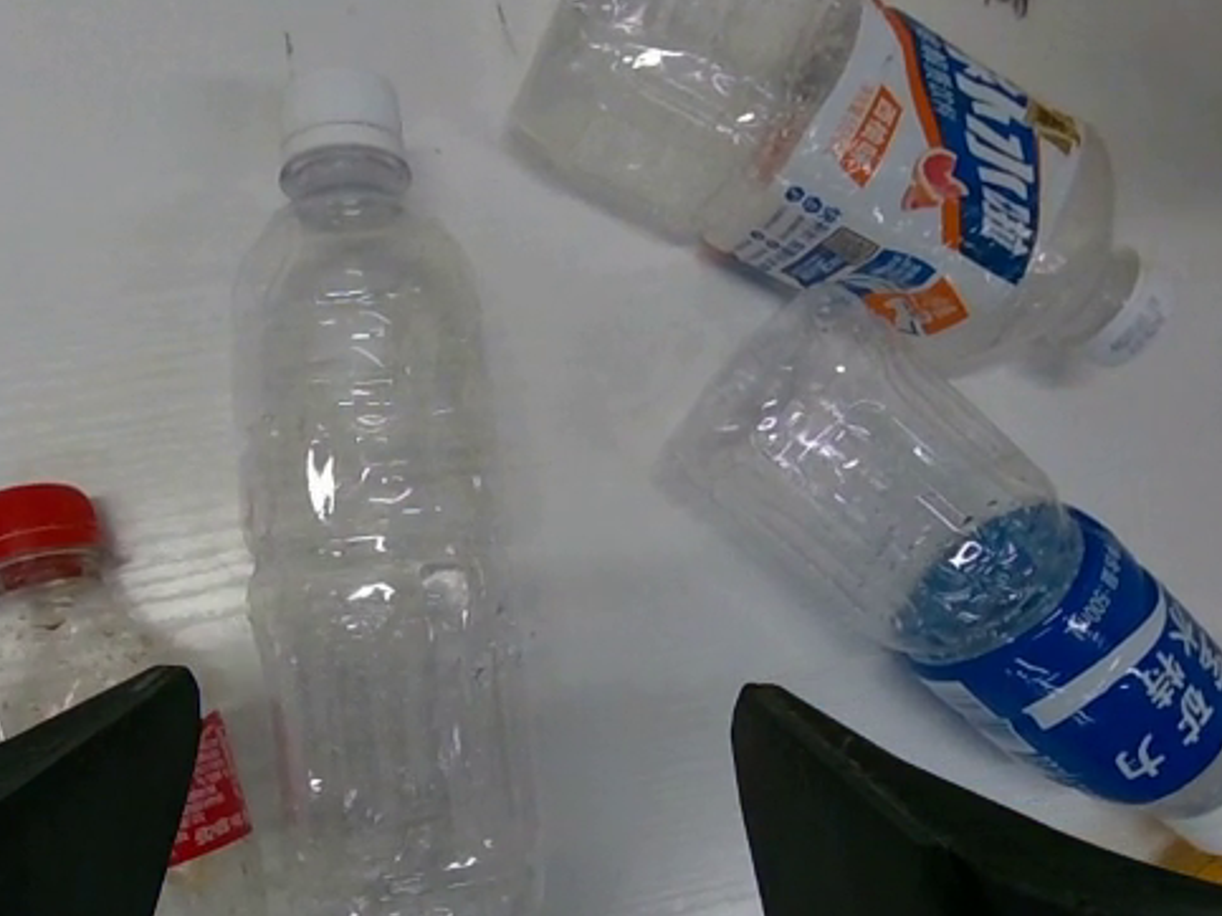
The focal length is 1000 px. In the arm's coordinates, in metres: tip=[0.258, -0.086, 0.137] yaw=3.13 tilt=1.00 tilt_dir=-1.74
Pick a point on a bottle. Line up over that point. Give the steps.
Bottle: at (380, 616)
Where the gripper would land: (381, 690)
Offset right in the image ≈ 0.000 m
Offset up in the image ≈ 0.019 m
Image right, in the arm's axes = (cos(yaw), sin(yaw)) = (cos(3.13), sin(3.13)) = (-1.000, 0.012)
Image up, in the arm's axes = (-sin(yaw), cos(yaw)) = (-0.012, -1.000)
Move = offset right × image right + offset up × image up = 0.000 × (-1.000, 0.012) + 0.019 × (-0.012, -1.000) = (0.000, -0.019) m
Goal = tip + move = (0.258, -0.086) + (0.000, -0.019) = (0.258, -0.105) m
Distance to move = √(0.000² + (-0.019)²) = 0.019 m
Lined up already (within 0.02 m)? 0.019 < 0.02, so yes
